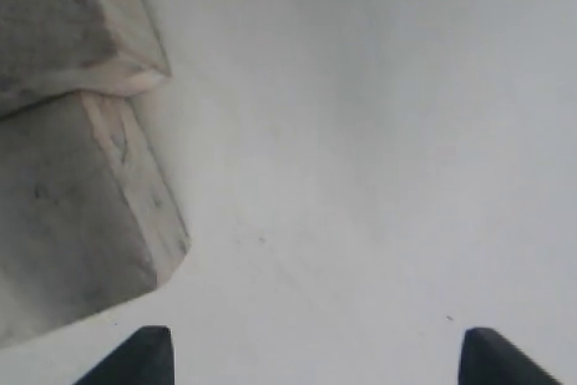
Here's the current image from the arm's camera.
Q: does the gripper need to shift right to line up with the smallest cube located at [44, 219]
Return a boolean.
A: false
